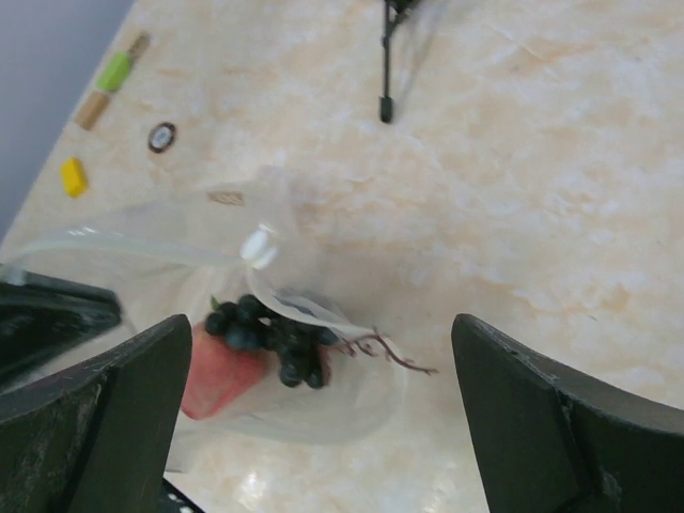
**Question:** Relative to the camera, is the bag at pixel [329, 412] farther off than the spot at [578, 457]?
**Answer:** yep

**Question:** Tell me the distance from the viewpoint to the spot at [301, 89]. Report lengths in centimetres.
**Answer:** 47.2

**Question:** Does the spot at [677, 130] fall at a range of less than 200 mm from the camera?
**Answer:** nope

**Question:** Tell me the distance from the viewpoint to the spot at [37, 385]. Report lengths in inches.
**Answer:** 3.5

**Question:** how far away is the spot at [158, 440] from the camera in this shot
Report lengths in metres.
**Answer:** 0.117

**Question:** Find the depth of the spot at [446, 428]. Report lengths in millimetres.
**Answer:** 323

